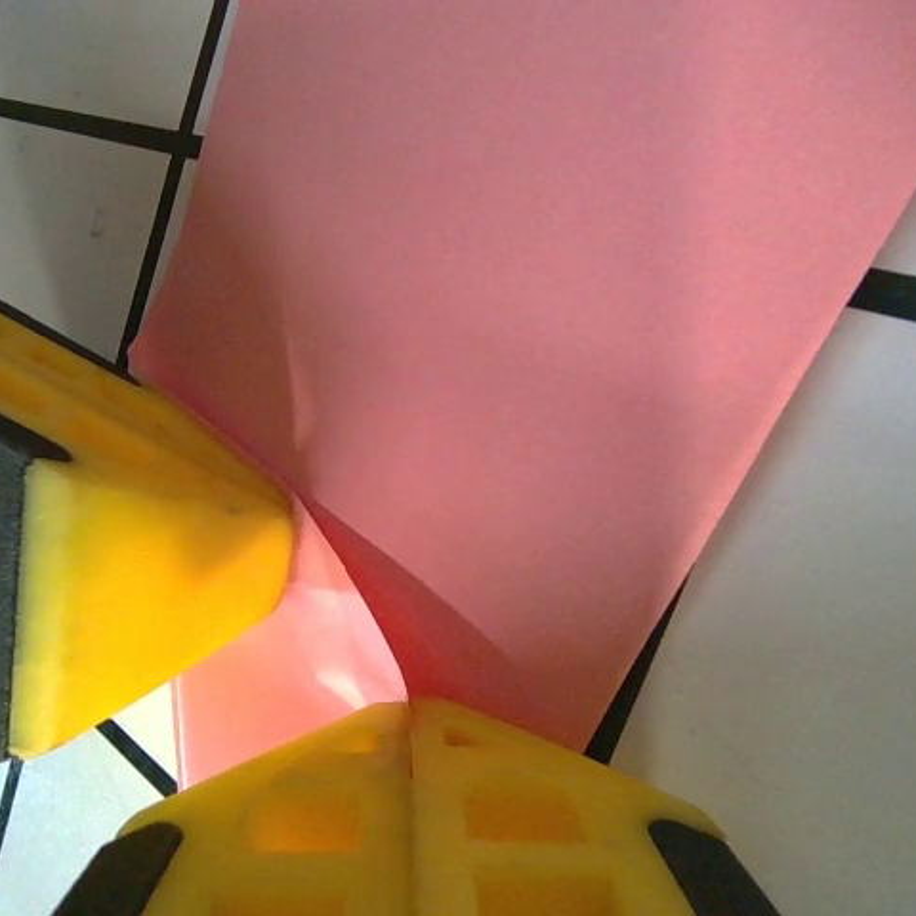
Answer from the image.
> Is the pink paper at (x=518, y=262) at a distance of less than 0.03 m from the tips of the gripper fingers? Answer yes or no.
No
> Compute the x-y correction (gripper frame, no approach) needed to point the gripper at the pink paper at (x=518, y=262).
Right 0.013 m, up 0.053 m
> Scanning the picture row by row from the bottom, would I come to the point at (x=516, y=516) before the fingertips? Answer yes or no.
No
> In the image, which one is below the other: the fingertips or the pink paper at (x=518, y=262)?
The fingertips
